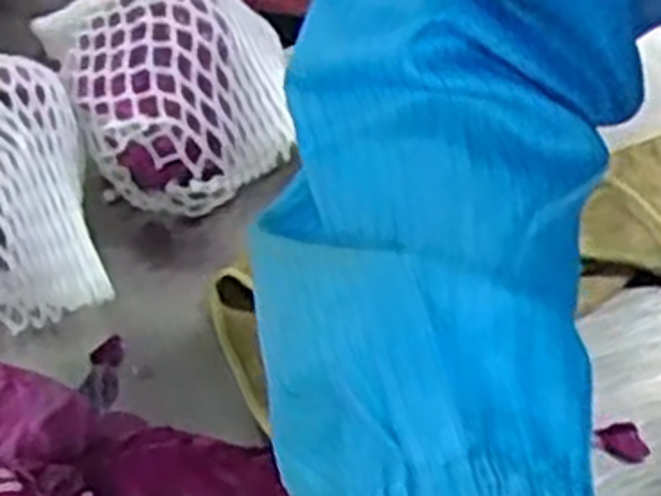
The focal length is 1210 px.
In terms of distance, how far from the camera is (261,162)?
54.4 centimetres

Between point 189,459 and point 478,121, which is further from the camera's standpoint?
point 189,459

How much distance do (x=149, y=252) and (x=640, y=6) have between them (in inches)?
11.96

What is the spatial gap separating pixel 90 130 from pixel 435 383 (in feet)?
0.931

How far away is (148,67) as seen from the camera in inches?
21.14

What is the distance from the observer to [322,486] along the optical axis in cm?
35.4

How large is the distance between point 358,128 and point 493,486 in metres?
0.114

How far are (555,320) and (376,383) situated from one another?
0.171ft

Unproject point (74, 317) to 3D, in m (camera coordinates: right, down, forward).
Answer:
(-0.116, 0.031, 0.541)

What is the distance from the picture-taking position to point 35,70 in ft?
1.750

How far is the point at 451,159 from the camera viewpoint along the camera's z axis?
1.167 feet

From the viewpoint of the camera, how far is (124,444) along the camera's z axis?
45.1cm

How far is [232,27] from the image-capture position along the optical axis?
0.555m

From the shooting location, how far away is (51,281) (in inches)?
20.69

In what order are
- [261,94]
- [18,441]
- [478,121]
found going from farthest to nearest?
[261,94] > [18,441] > [478,121]

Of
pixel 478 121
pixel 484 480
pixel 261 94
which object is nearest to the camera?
pixel 484 480

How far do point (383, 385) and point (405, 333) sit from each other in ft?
0.049

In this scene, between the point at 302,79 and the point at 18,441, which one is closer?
the point at 302,79

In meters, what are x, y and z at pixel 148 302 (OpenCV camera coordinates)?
(-0.085, 0.025, 0.558)

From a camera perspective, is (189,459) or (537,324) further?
(189,459)

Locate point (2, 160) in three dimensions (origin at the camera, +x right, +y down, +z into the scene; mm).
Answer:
(-140, -37, 508)

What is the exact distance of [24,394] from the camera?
0.464 metres

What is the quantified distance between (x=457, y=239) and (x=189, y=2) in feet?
0.847
